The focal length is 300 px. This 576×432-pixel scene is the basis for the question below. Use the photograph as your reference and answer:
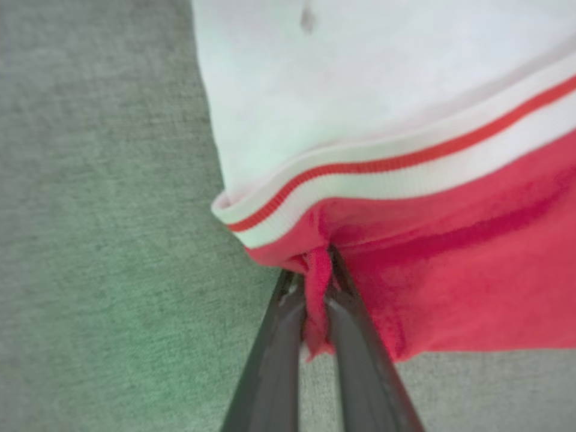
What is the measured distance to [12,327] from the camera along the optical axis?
0.329 ft

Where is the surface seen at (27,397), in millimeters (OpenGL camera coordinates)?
(-92, -64, -110)

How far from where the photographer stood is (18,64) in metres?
0.077

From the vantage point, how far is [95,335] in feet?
0.326

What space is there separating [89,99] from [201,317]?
2.66 inches

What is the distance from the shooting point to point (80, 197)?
0.281 feet

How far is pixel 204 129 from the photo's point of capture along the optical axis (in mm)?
78

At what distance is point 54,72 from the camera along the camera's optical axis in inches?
3.01

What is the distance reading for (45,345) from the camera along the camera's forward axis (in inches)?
4.01

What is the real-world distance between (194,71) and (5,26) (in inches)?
1.92

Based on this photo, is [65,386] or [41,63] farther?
[65,386]

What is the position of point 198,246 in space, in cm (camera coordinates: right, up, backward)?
(-2.5, -0.9, -8.8)

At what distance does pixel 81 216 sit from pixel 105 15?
52 millimetres

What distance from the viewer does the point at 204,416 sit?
109 mm

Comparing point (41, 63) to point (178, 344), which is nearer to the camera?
point (41, 63)
